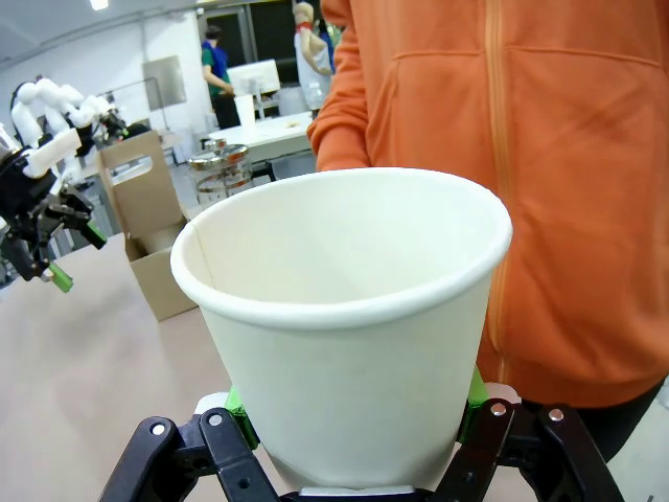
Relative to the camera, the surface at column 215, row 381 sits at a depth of 13.9 inches.
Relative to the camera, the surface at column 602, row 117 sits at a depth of 6.7 inches.
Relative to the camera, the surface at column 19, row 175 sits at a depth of 12.3 inches.
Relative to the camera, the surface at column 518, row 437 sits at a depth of 3.4 inches.
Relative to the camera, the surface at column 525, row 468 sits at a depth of 3.5 inches.
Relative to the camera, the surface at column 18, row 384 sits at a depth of 14.1 inches.
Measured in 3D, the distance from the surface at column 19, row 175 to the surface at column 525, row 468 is 19.3 inches.
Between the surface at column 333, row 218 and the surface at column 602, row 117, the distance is 6.9 inches.
